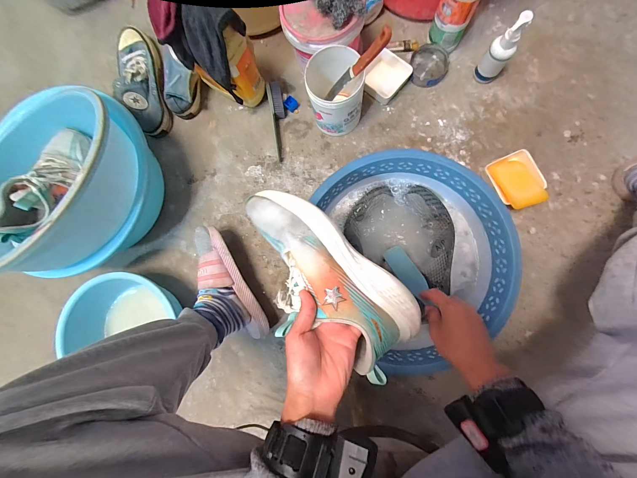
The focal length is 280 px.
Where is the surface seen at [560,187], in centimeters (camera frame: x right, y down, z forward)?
(49.0, -10.5, 55.9)

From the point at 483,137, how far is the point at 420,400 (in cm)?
55.7

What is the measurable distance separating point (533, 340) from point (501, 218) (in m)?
0.27

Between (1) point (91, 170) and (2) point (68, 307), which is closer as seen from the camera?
(1) point (91, 170)

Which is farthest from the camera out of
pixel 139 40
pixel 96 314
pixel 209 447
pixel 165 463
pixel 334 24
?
pixel 139 40

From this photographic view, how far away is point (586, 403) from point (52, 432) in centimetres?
50.4

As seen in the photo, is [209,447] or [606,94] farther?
[606,94]

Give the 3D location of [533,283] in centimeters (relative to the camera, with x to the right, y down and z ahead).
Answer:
(42.6, 8.7, 54.6)

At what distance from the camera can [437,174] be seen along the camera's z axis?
480 millimetres

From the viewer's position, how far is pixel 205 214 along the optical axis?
626mm

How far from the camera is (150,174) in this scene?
556 millimetres

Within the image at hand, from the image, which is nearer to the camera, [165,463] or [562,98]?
[165,463]

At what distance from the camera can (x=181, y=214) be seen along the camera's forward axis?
2.070ft

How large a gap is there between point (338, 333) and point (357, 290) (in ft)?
0.18

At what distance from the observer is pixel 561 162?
56.7 centimetres

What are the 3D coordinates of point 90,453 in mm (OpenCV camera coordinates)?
(-165, 155, 200)

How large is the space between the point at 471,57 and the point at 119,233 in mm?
826

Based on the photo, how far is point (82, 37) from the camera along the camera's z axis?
2.513 feet

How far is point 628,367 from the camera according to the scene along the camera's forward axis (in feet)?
1.02

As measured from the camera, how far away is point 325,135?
24.30 inches

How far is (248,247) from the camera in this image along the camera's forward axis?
61.0 centimetres

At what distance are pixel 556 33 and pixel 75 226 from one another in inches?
39.36

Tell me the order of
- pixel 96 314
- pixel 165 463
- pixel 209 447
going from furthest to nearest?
pixel 96 314
pixel 209 447
pixel 165 463
